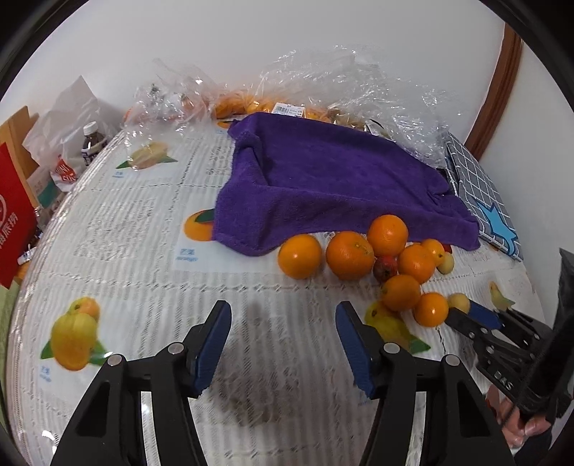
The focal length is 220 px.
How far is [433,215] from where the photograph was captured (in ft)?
0.695

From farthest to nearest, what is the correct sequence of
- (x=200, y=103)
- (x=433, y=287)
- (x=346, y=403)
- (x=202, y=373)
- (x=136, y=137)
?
(x=200, y=103)
(x=136, y=137)
(x=433, y=287)
(x=346, y=403)
(x=202, y=373)

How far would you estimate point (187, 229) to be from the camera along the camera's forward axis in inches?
7.07

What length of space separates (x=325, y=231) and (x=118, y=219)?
20.7cm

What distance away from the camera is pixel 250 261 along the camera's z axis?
6.82 inches

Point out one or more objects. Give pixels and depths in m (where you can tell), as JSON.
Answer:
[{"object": "bottle", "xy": [92, 141]}, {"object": "purple towel", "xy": [334, 179], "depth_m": 0.265}]

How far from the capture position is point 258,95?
0.353m

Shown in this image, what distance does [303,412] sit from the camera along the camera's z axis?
109 mm

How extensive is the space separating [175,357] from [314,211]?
159 mm

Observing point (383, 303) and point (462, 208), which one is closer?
point (383, 303)

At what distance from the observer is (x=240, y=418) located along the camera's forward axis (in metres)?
0.101

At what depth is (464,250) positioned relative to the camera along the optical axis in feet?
0.823

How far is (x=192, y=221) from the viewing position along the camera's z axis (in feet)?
0.611

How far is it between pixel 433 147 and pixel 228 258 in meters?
0.450

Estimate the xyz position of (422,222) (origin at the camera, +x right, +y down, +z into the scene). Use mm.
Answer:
(158, -31, 214)

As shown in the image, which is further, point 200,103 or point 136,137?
point 200,103

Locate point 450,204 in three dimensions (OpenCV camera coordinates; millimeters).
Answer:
(278, -74, 284)

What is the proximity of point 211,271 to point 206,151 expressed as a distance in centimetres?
19.2
